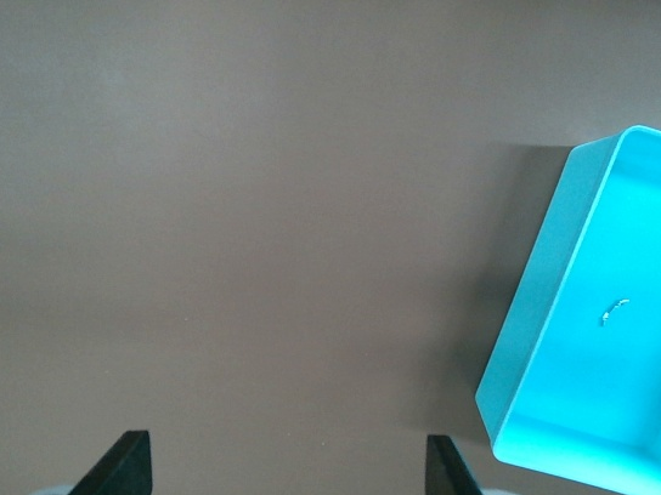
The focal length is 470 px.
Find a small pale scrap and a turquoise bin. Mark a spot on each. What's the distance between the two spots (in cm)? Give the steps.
Small pale scrap: pixel (625, 301), depth ≈ 51.4 cm
Turquoise bin: pixel (594, 390), depth ≈ 53.8 cm
Offset in the image plane ≈ 10.6 cm
Depth offset = 53.8 - 51.4 = 2.4 cm
Straight-line distance = √(offset in the image plane² + depth offset²) = √(10.6² + 2.4²) = 10.9 cm
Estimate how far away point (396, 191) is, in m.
0.498
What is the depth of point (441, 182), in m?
0.495
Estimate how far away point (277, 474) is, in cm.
57.1
